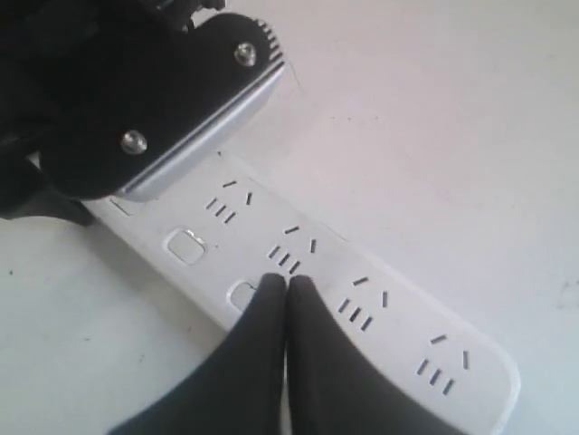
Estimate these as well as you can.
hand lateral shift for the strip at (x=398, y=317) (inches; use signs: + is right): 2.0
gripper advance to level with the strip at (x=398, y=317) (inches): 2.8
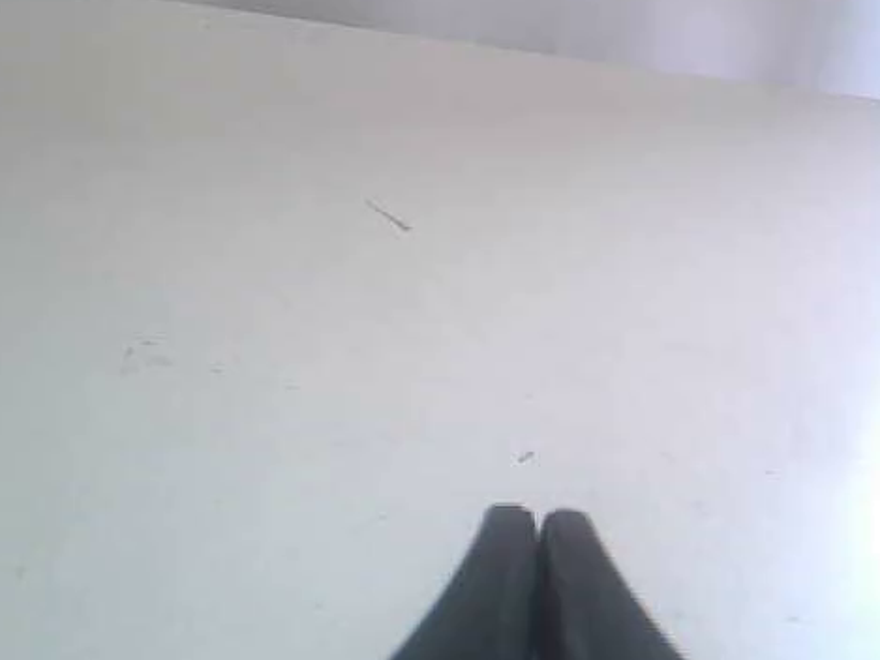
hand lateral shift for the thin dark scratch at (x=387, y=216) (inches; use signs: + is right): -2.8
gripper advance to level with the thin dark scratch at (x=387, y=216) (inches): 13.8
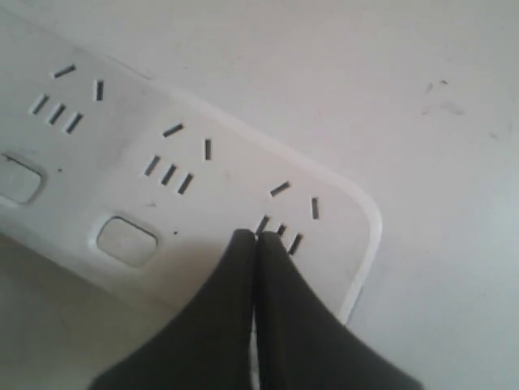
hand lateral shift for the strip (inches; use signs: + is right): -1.3
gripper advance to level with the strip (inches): 1.2
